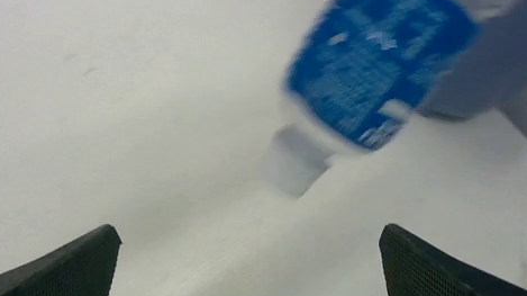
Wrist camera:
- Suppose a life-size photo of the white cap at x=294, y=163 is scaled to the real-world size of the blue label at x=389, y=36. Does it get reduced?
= no
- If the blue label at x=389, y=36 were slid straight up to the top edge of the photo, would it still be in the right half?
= yes
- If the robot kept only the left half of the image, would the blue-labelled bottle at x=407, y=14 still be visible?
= no
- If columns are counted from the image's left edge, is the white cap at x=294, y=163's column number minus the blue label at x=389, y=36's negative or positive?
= negative
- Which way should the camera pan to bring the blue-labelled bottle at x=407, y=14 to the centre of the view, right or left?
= right
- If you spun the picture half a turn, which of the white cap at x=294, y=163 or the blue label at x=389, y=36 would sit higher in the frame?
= the white cap
